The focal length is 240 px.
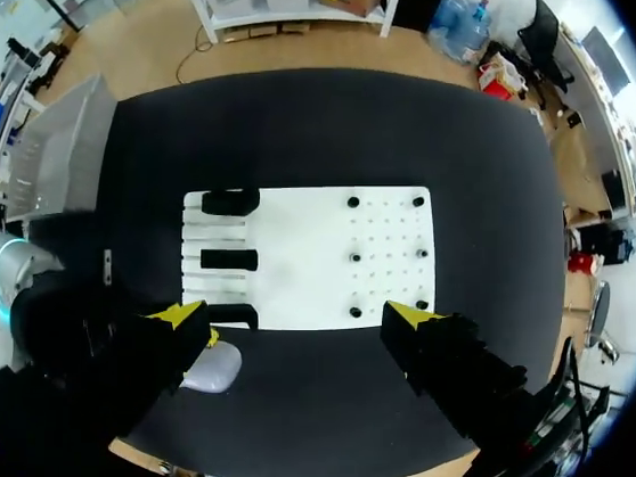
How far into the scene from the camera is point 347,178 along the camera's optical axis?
10.68 inches

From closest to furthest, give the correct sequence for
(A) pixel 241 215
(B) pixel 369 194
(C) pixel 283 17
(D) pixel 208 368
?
(D) pixel 208 368 < (A) pixel 241 215 < (B) pixel 369 194 < (C) pixel 283 17

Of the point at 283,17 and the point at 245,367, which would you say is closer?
the point at 245,367

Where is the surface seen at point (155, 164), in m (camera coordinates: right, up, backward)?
(-0.222, 0.099, -0.264)

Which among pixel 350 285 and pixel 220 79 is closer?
pixel 350 285

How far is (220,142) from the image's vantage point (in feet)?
0.886

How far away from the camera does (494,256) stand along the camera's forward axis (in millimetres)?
272

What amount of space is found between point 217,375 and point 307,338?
0.481ft

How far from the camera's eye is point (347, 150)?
0.899ft

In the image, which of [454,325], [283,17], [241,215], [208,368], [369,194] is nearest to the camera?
[454,325]

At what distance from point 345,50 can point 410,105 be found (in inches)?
50.10

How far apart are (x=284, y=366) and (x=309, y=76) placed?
1.239ft

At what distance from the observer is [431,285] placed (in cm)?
26.0

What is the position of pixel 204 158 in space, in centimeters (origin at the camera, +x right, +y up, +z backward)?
(-14.2, 9.9, -26.8)

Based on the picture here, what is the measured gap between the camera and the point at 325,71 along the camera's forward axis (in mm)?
284

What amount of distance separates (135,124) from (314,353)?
0.420m

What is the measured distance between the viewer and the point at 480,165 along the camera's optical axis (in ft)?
0.921

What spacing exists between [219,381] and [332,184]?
0.739 feet

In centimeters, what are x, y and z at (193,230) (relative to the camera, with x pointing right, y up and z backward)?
(-14.3, 0.7, -25.2)

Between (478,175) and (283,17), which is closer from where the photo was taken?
(478,175)

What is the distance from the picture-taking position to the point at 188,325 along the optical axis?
8.3cm

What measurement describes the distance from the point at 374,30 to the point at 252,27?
2.716ft

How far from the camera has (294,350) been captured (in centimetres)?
25.5
